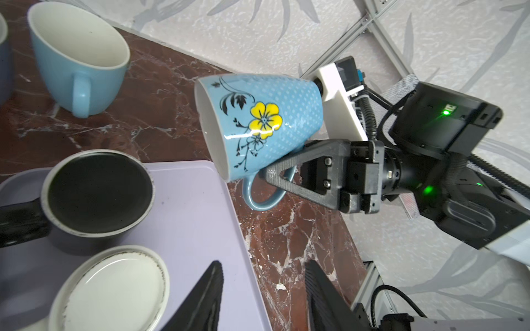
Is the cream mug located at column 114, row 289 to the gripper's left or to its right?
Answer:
left
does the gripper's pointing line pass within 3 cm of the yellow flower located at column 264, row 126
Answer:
No.
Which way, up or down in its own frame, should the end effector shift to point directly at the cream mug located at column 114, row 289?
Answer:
down
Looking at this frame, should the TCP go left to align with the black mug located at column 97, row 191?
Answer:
Yes.
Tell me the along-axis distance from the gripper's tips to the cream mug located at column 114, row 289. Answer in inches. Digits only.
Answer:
1.5
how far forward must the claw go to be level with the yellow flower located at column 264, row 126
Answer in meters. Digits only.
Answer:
0.073
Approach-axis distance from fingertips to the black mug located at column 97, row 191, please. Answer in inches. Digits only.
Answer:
3.1
